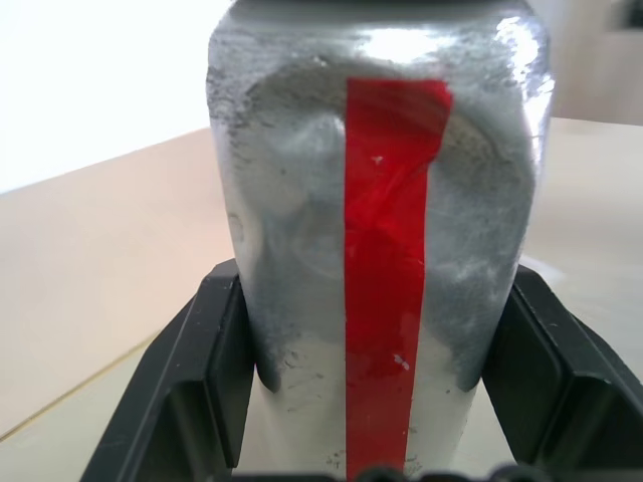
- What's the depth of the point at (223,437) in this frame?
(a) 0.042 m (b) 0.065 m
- b
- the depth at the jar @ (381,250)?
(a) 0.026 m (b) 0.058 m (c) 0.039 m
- b
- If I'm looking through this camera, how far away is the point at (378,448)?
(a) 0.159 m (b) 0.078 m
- b
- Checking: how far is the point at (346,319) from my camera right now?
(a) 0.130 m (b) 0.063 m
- b
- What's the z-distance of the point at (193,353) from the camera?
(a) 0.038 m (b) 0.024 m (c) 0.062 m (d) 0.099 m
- c
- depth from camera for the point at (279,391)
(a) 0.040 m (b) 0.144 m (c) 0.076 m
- c
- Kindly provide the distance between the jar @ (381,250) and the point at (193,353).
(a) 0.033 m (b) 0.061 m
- a
